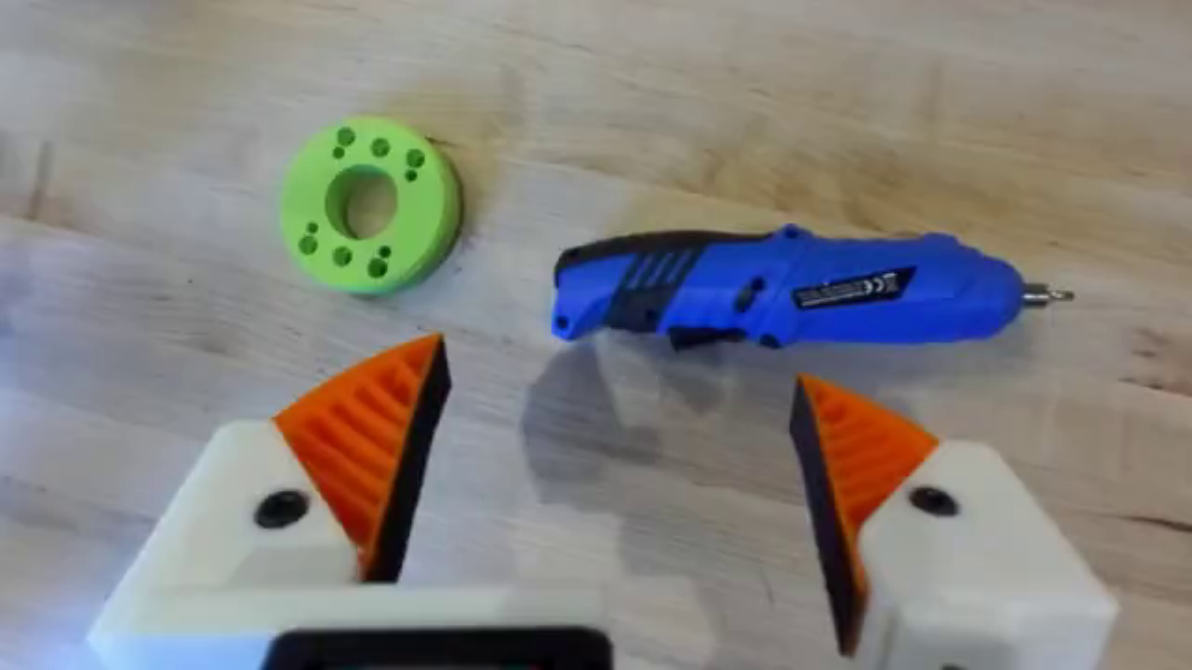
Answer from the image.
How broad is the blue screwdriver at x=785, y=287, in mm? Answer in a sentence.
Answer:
A gripper closing on the blue screwdriver at x=785, y=287 needs an opening of about 47mm.
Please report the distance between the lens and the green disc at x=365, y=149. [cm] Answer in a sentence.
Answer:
The green disc at x=365, y=149 lies at roughly 34.0cm from the camera.
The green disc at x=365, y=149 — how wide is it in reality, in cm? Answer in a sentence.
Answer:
A grasp on the green disc at x=365, y=149 requires a jaw opening of about 9.0cm.
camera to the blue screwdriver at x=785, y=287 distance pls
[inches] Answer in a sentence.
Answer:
The blue screwdriver at x=785, y=287 has a depth from the camera of 11.2in.
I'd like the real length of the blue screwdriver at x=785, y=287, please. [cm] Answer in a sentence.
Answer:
The estimated length of the blue screwdriver at x=785, y=287 is 19.4cm.
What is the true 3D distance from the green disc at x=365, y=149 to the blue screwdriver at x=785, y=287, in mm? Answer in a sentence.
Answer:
As the crow flies, the green disc at x=365, y=149 to the blue screwdriver at x=785, y=287 is 214mm.
